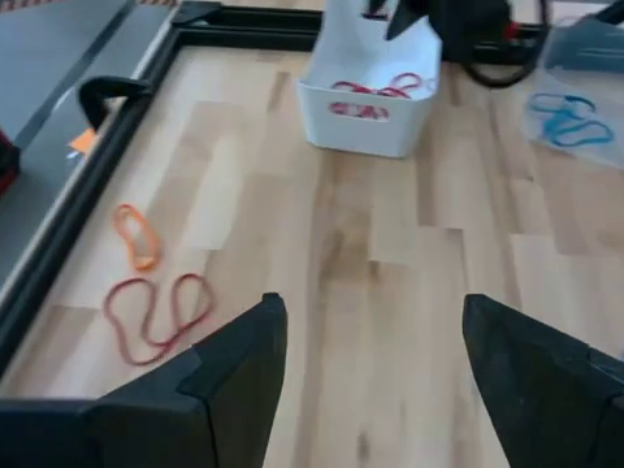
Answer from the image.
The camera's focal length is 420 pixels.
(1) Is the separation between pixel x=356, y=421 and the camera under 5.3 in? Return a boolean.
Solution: False
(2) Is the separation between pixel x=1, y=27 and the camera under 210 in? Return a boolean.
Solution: True
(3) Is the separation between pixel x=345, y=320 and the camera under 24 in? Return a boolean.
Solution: True
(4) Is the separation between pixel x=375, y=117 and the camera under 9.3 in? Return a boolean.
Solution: False
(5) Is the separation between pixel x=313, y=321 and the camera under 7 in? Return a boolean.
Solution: False
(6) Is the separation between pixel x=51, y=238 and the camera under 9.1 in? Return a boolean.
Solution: False
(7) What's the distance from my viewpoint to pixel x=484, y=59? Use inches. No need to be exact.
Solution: 21
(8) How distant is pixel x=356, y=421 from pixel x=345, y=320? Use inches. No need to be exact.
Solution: 3
